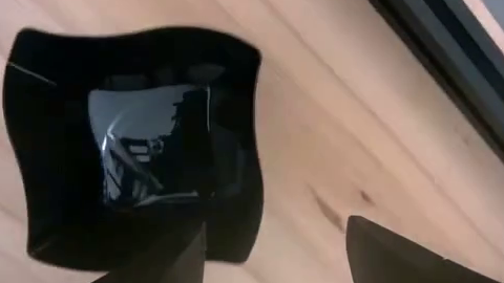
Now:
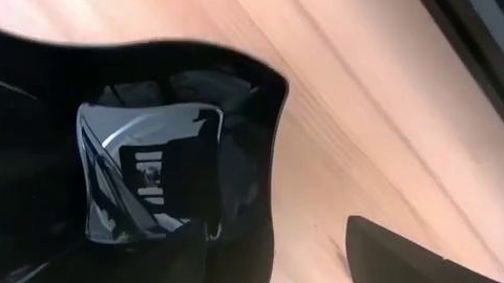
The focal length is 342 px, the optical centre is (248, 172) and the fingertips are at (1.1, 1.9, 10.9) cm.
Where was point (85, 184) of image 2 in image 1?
[101, 162]
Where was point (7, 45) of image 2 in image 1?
[37, 40]
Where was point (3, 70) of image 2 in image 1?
[33, 62]
